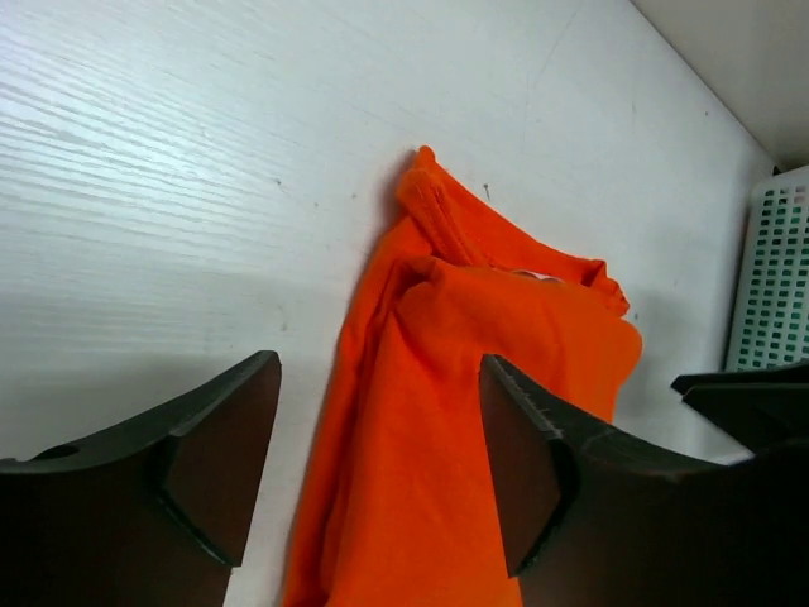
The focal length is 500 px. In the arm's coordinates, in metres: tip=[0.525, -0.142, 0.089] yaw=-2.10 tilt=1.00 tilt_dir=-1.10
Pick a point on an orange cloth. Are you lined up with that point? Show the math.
Orange cloth: at (397, 527)
Going straight down, the gripper lands at: (272, 336)
Gap right in the picture ≈ 0.041 m
Gap up in the picture ≈ -0.085 m
Picture right, in the arm's axes = (cos(yaw), sin(yaw)) = (cos(-2.10), sin(-2.10)) = (-0.505, -0.863)
Picture up, in the arm's axes = (-sin(yaw), cos(yaw)) = (0.863, -0.505)
Move = gap right × picture right + gap up × picture up = 0.041 × (-0.505, -0.863) + (-0.085) × (0.863, -0.505) = (-0.094, 0.008) m
New position = tip + move = (0.525, -0.142) + (-0.094, 0.008) = (0.431, -0.134) m
Length of the move = √((-0.094)² + 0.008²) = 0.094 m
Lined up (within 0.02 m)? 0.094 ≥ 0.02, so no
